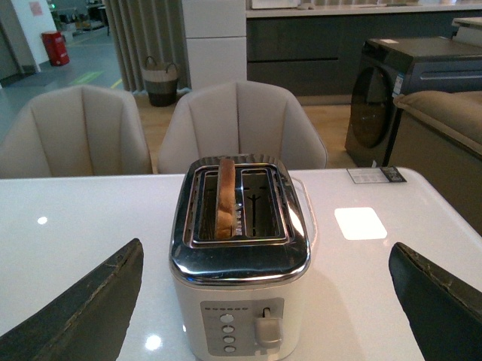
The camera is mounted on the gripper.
Prompt: Tell me which is closer to the gripper: the toaster or the bread.
Response: The toaster

